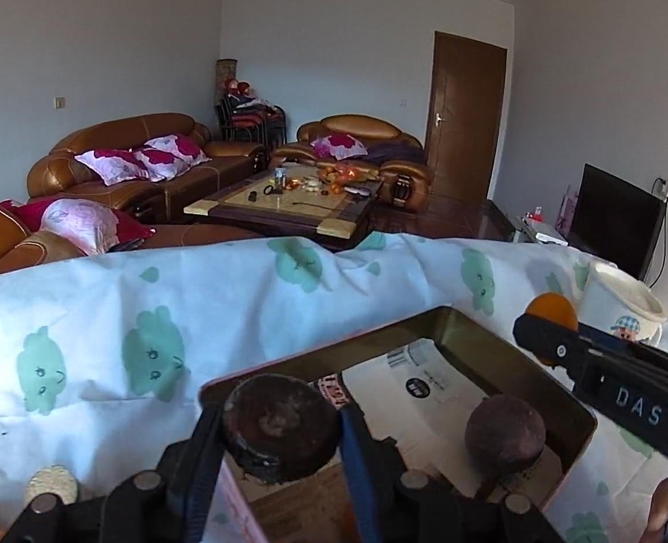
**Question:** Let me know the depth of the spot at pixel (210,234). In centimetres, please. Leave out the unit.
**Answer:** 139.8

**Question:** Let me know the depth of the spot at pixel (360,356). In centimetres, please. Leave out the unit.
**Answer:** 23.2

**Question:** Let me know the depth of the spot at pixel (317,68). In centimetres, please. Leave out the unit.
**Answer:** 380.8

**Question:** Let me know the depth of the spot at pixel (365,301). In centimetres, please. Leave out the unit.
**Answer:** 26.1

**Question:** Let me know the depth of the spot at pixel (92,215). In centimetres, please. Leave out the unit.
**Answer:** 103.0

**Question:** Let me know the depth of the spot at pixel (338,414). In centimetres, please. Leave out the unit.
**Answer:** 11.0

